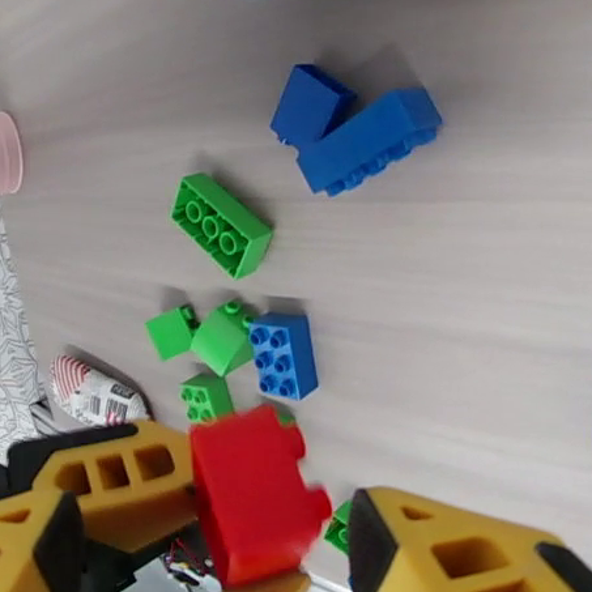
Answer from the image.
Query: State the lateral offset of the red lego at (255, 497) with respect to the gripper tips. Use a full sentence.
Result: The sideways correction needed to align the end effector with the red lego at (255, 497) is 0.4 cm to the right.
